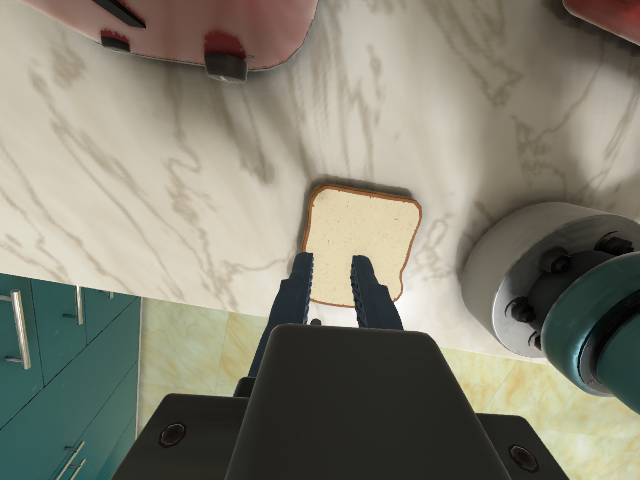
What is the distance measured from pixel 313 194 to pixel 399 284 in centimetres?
12.1

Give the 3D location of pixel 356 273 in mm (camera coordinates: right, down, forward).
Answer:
(20, 19, 141)

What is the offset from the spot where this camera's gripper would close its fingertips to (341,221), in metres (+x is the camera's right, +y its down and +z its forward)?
(0.010, -0.033, 0.050)

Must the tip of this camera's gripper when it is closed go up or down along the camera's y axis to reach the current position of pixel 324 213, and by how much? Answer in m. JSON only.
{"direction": "up", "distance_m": 0.039}

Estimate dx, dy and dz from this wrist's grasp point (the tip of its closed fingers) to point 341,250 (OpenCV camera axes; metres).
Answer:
(0.011, -0.007, 0.060)

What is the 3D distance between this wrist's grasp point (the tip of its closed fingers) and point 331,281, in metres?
0.074

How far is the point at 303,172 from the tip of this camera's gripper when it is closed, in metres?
0.089

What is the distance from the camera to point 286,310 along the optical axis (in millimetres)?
104

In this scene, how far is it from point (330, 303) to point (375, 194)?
0.366 ft

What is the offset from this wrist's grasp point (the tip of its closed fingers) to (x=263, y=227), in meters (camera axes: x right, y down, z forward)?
(-0.058, -0.028, 0.060)

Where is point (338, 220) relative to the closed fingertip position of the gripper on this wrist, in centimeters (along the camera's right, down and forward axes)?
(0.8, -3.3, 5.0)

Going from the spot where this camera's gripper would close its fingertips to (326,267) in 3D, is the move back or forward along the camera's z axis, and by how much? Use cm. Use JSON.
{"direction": "forward", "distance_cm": 6.5}

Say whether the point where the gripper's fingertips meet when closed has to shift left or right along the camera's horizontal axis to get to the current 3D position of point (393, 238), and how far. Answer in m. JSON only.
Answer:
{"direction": "right", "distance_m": 0.058}

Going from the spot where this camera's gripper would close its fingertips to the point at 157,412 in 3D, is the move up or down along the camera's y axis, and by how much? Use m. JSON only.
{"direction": "down", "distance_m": 0.019}

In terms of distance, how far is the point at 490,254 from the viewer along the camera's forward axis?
23.1 centimetres

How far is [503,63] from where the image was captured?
7.72 inches

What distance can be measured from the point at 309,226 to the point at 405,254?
0.304 feet

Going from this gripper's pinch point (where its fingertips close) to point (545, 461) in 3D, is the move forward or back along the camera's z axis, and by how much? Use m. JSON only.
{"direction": "back", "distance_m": 0.120}

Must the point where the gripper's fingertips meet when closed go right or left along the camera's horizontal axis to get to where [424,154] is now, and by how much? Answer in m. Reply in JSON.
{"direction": "right", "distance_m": 0.081}

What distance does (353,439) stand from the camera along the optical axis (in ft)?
0.098
